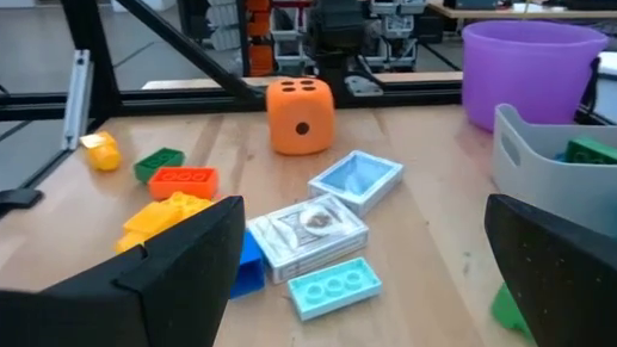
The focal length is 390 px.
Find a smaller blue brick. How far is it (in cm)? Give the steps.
Location: (334, 286)
Endpoints: (293, 302), (373, 273)
Size in the image = sqrt((373 - 293)^2 + (302 - 273)^2) = 85 px
Actual size ≈ 6.5 cm
Depth = focal length * actual size / size in the image = 390 * 6.5 / 85 = 29.8 cm
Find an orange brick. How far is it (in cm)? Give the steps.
Location: (195, 181)
Endpoints: (148, 183), (217, 183)
Size in the image = 217 - 148 = 69 px
Actual size ≈ 6.9 cm
Depth = focal length * actual size / size in the image = 390 * 6.9 / 69 = 39.0 cm
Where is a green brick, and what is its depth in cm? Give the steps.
Location: (167, 157)
Endpoints: (135, 175), (182, 151)
Size in the image = sqrt((182 - 135)^2 + (175 - 151)^2) = 53 px
Actual size ≈ 5.7 cm
Depth = focal length * actual size / size in the image = 390 * 5.7 / 53 = 41.9 cm
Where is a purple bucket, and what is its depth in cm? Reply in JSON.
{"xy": [529, 57], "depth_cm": 46.7}
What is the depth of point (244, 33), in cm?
248.5
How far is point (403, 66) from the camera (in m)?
2.273
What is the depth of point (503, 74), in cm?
49.1
